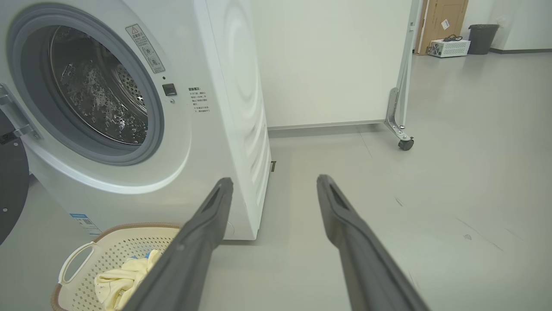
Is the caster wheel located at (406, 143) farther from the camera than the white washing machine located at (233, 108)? yes
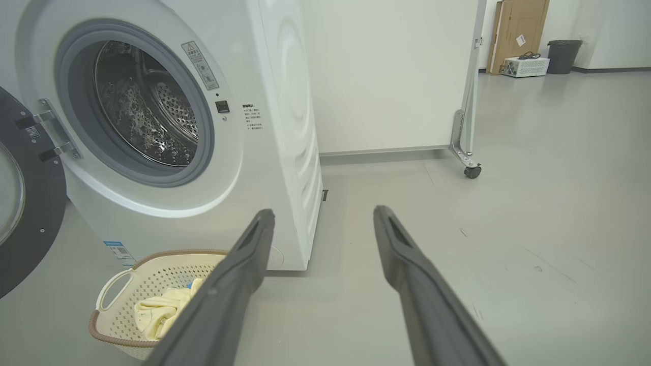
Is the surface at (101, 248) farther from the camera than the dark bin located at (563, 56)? no
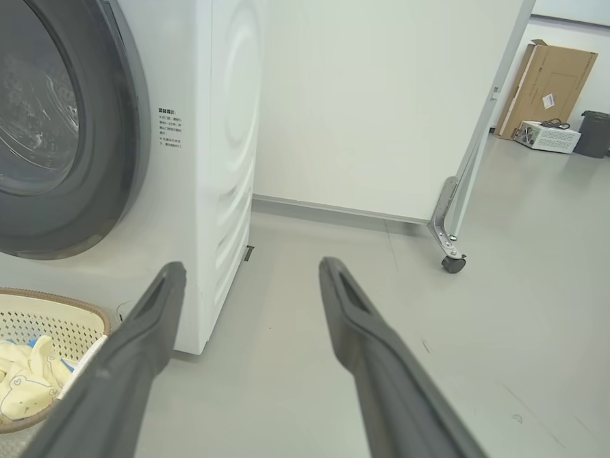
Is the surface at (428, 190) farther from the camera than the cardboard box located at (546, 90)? no
